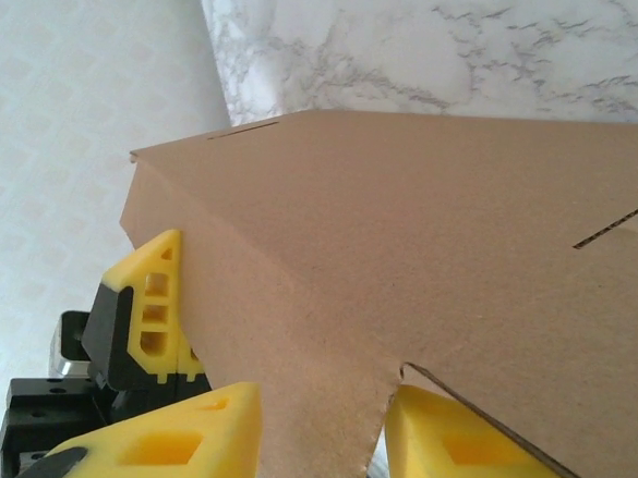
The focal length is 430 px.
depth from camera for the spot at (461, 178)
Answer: 6.2 inches
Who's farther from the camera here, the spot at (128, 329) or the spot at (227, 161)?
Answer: The spot at (227, 161)
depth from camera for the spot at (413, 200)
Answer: 5.8 inches
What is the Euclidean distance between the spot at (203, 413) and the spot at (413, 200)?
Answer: 3.9 inches
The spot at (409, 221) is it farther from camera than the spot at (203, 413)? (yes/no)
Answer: Yes
